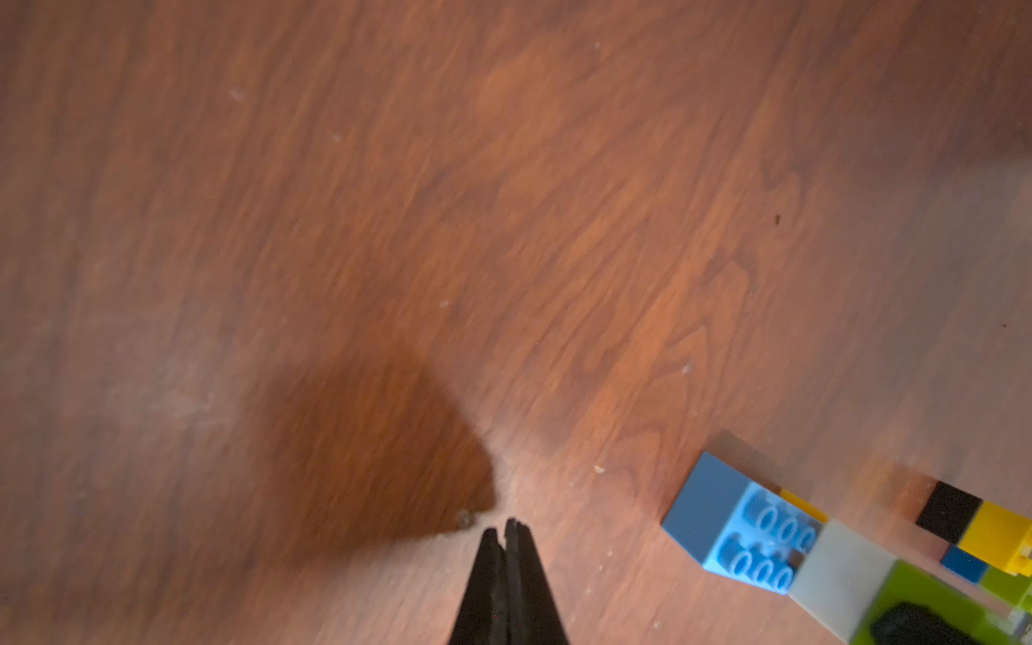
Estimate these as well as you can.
(1) The blue brick located at x=750, y=538 stays put; if you carried the lime green brick located at x=911, y=585 there, would you move it right or left across the image?
Solution: left
(2) Quick check: is the blue brick located at x=750, y=538 more than 1.5cm wide? Yes or no?
Solution: Yes
